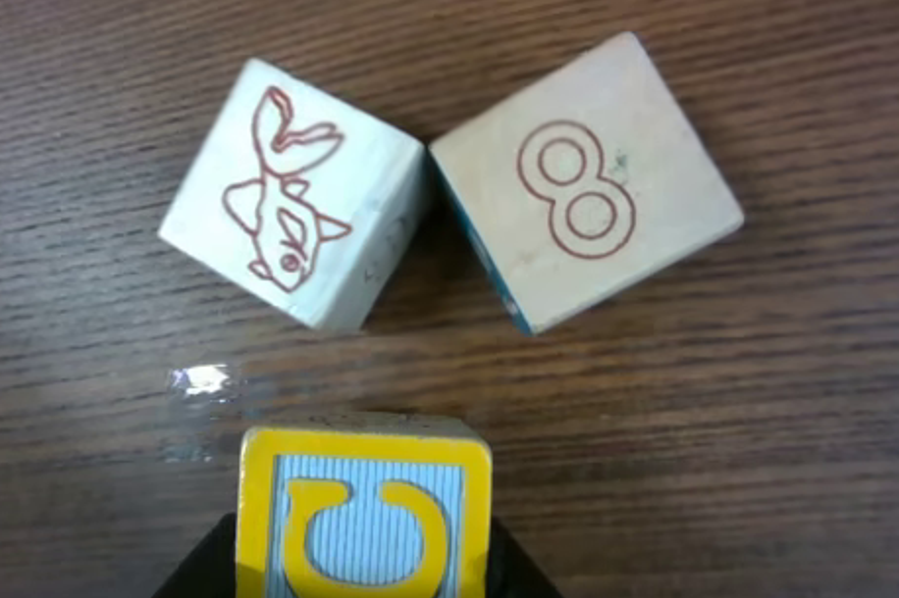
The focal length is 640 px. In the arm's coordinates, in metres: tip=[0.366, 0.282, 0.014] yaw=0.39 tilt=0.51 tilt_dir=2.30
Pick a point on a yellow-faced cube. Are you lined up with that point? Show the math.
Yellow-faced cube: at (364, 483)
Spot straight below the gripper: (359, 545)
Error right in the image: about 0.005 m
Error up in the image: about 0.014 m
Image right, in the arm's axes = (cos(yaw), sin(yaw)) = (cos(0.39), sin(0.39)) = (0.925, 0.380)
Image up, in the arm's axes = (-sin(yaw), cos(yaw)) = (-0.380, 0.925)
Move = error right * image right + error up * image up = 0.005 * (0.925, 0.380) + 0.014 * (-0.380, 0.925) = (-0.001, 0.015) m
New position = tip + move = (0.366, 0.282) + (-0.001, 0.015) = (0.365, 0.297) m
Distance to move = sqrt((-0.001)^2 + 0.015^2) = 0.015 m
Lined up (within 0.02 m)? 0.015 < 0.02, so yes
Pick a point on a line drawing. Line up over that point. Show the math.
Line drawing: at (269, 206)
Spot straight below the gripper: (359, 545)
Error right in the image: about -0.011 m
Error up in the image: about 0.050 m
Image right, in the arm's axes = (cos(yaw), sin(yaw)) = (cos(0.39), sin(0.39)) = (0.925, 0.380)
Image up, in the arm's axes = (-sin(yaw), cos(yaw)) = (-0.380, 0.925)
Move = error right * image right + error up * image up = -0.011 * (0.925, 0.380) + 0.050 * (-0.380, 0.925) = (-0.029, 0.042) m
New position = tip + move = (0.366, 0.282) + (-0.029, 0.042) = (0.337, 0.324) m
Distance to move = sqrt((-0.029)^2 + 0.042^2) = 0.051 m
Lined up before the move (within 0.02 m)? 0.051 >= 0.02, so no
